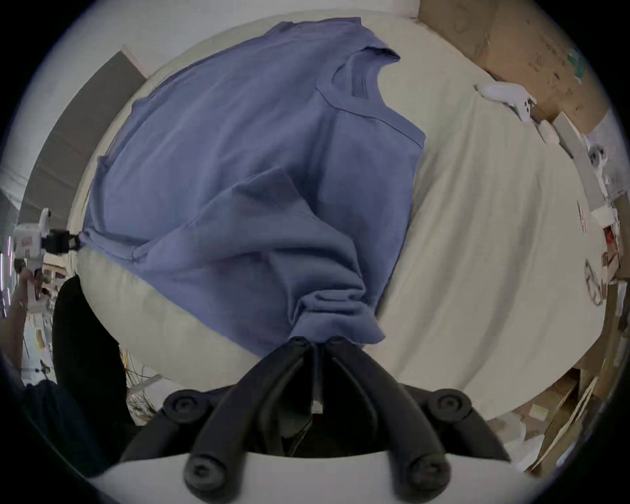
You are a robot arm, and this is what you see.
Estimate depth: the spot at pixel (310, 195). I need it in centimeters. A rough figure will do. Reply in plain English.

Along the camera's viewing axis, the spot at pixel (310, 195) is 13 cm out.

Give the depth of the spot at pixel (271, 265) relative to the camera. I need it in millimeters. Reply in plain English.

From where the picture was taken, the spot at pixel (271, 265) is about 120 mm away.

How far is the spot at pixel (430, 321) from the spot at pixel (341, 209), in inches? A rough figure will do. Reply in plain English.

The Euclidean distance from the spot at pixel (430, 321) to the spot at pixel (341, 209) measures 4 in.

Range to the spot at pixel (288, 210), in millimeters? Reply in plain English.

The estimated depth of the spot at pixel (288, 210) from the camera is 120 mm.

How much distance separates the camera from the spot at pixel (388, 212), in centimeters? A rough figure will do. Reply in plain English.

The spot at pixel (388, 212) lies at roughly 12 cm from the camera.

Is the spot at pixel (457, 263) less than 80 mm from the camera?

No

